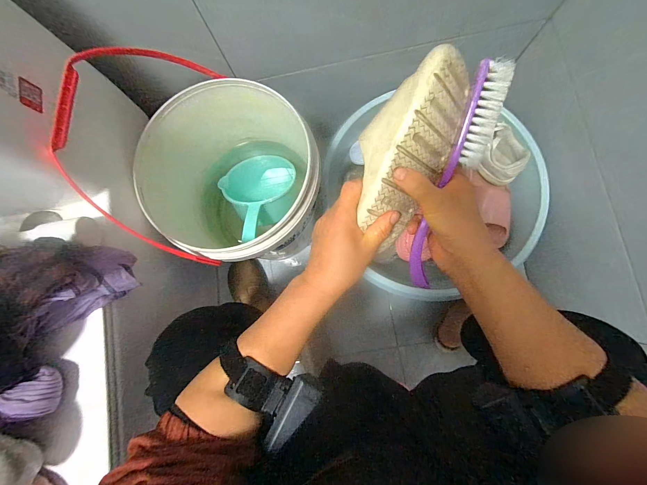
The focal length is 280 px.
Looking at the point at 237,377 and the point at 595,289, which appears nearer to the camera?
the point at 237,377

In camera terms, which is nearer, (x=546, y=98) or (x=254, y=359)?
(x=254, y=359)

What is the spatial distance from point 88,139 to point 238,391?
45.9 cm

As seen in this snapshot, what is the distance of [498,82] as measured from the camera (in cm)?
23.8

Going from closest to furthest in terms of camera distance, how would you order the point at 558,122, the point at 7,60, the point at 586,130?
the point at 7,60 → the point at 586,130 → the point at 558,122

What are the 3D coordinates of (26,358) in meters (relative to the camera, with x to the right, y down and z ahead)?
(-0.340, 0.132, 0.315)

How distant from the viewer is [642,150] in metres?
0.411

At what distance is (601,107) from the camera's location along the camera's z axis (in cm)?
46.2

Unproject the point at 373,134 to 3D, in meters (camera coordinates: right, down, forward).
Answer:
(0.050, -0.109, 0.278)

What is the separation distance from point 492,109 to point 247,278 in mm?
603

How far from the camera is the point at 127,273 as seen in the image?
37.6 centimetres

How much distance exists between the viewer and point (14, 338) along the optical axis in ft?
0.987

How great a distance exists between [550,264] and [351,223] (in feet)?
1.975

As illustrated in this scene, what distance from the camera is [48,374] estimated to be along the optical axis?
0.328 meters

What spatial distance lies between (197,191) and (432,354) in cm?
66.4

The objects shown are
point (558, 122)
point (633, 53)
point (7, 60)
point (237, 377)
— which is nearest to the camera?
point (237, 377)

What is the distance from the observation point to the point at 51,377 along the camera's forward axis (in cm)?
31.8

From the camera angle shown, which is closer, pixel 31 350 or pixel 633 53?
pixel 31 350

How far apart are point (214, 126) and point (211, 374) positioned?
482 mm

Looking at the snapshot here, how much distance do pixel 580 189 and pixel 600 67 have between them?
0.661 feet

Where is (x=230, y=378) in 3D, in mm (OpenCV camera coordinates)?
(-84, 123, 249)

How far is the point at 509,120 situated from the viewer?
0.574m

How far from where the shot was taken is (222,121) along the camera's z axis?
0.557 m
